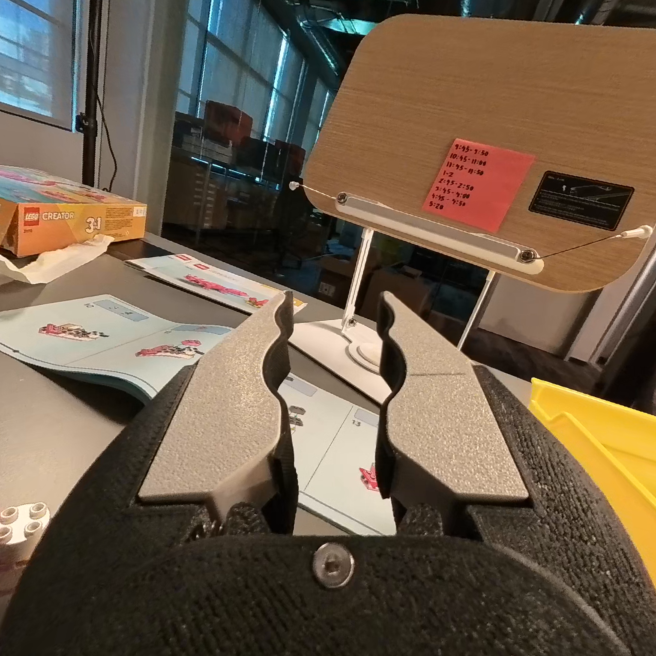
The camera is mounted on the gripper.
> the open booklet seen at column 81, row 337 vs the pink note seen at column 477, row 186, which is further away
The pink note is the farther one.
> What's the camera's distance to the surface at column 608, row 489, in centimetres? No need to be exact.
Depth: 13 cm.
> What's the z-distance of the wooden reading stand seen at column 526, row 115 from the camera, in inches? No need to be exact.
Estimated at 13 in.
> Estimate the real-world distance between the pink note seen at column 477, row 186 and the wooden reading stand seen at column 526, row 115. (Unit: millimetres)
It's about 77 mm.
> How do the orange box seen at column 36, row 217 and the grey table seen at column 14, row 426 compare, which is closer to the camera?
The grey table, by the look of it.
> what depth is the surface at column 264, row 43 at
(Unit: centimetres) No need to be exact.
Roughly 460 cm.
